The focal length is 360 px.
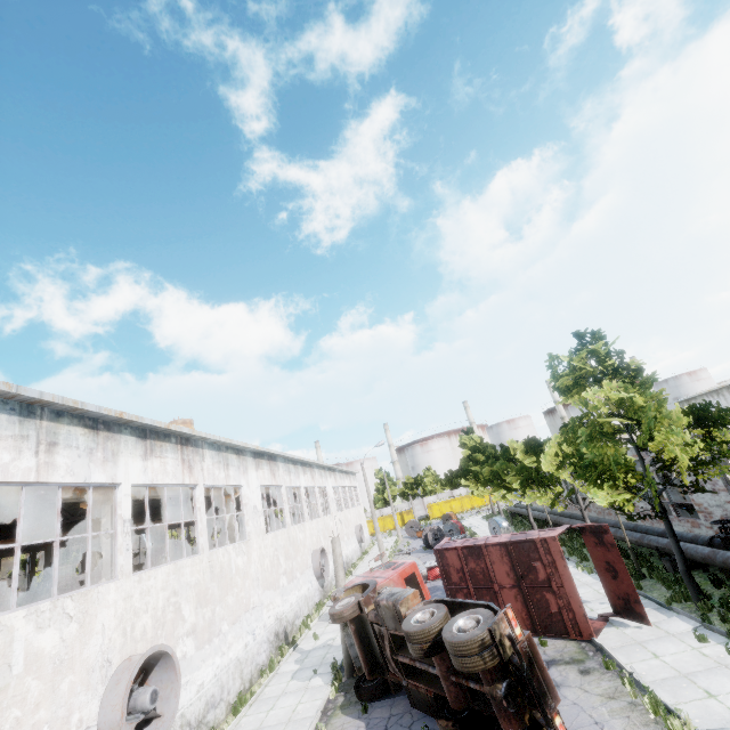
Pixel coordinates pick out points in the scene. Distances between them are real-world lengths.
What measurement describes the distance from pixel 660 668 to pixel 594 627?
282cm

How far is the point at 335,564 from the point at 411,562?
3.18 metres

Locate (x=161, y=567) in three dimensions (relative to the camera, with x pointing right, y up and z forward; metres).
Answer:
(-6.56, -6.53, 11.77)

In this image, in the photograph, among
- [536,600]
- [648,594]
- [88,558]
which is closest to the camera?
[88,558]

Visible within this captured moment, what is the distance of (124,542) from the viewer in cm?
1066

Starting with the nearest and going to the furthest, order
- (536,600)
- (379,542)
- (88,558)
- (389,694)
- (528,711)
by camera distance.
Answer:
(528,711) → (88,558) → (389,694) → (536,600) → (379,542)

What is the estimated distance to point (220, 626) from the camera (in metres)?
13.9

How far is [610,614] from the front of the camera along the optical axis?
12.7 meters

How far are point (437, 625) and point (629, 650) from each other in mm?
6497

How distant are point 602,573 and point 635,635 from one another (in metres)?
1.89

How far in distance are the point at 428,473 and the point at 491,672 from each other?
69339 millimetres

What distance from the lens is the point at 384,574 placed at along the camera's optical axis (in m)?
13.7

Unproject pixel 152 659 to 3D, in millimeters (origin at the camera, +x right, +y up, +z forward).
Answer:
(-6010, -8331, 10312)

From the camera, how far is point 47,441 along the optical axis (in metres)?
9.20

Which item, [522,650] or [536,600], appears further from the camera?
[536,600]

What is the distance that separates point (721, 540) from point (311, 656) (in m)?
17.1

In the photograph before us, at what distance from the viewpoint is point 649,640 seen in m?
10.9

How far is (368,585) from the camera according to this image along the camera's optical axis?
13.3 m

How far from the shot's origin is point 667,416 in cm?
1298

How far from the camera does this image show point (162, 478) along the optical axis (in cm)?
1297

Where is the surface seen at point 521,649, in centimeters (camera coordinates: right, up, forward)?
(340, -617, 791)

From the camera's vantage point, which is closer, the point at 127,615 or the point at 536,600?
the point at 127,615
